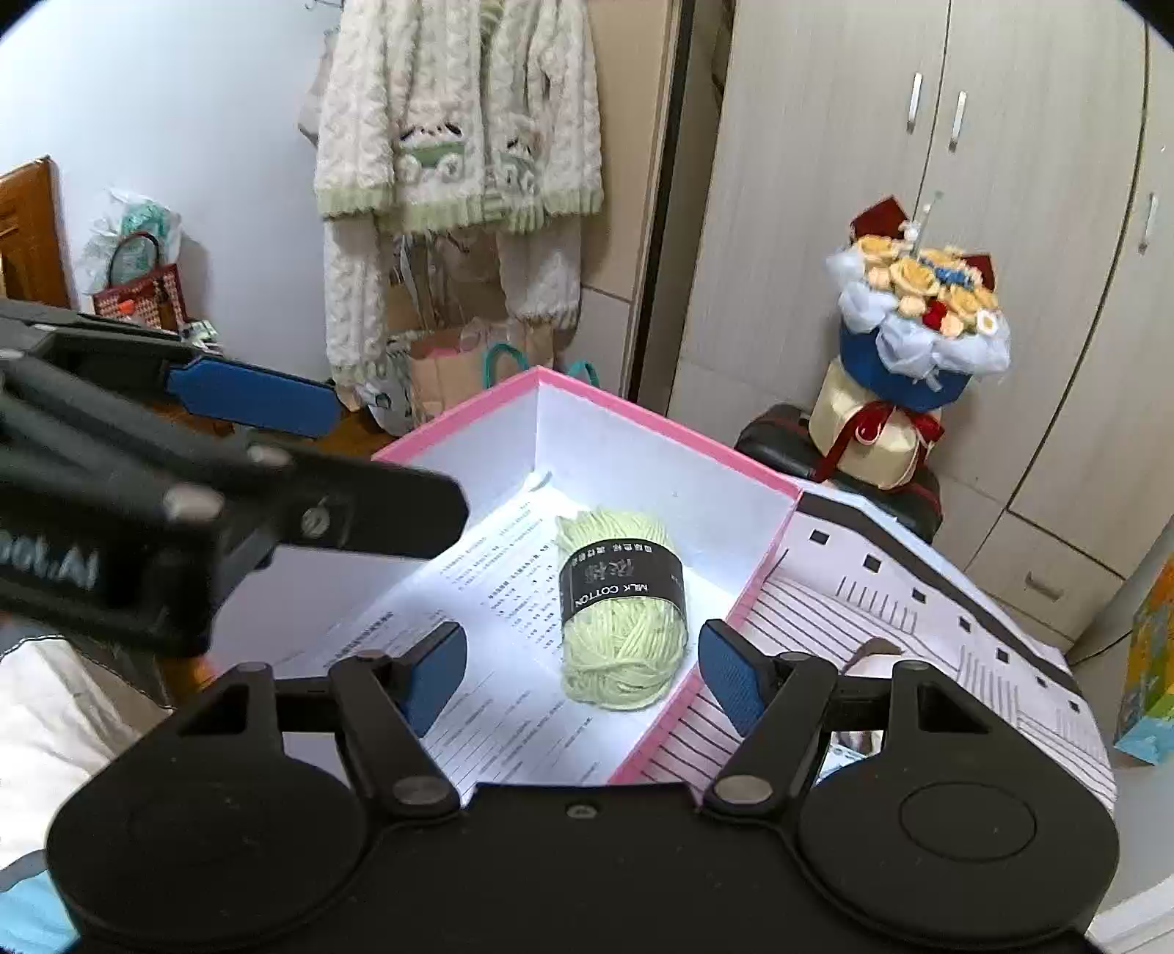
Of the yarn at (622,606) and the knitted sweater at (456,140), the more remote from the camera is the knitted sweater.
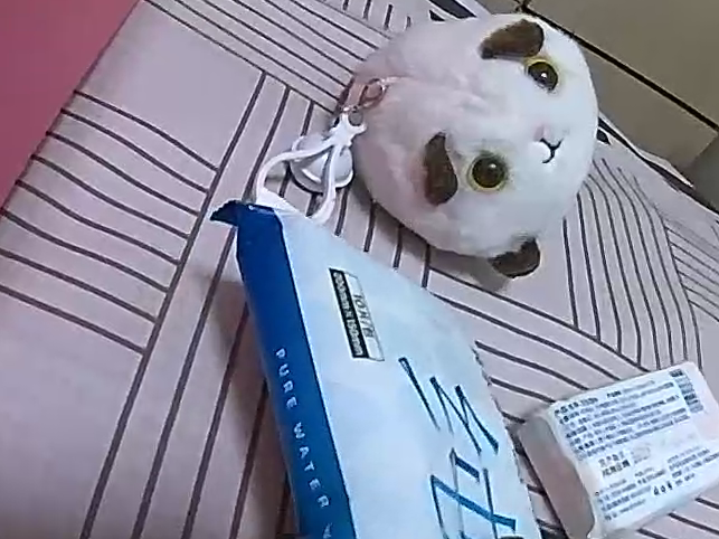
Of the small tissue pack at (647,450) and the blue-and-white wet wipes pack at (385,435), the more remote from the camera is the small tissue pack.
